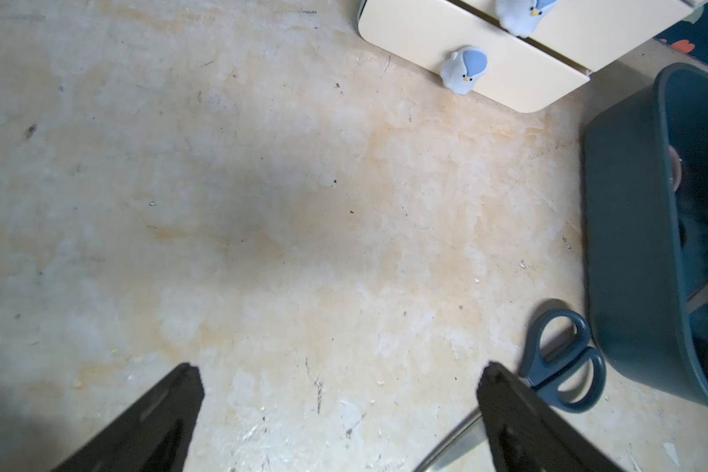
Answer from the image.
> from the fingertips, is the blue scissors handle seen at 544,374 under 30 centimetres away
Yes
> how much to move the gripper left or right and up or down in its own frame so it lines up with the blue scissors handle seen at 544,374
14.0 centimetres right; 10.3 centimetres down
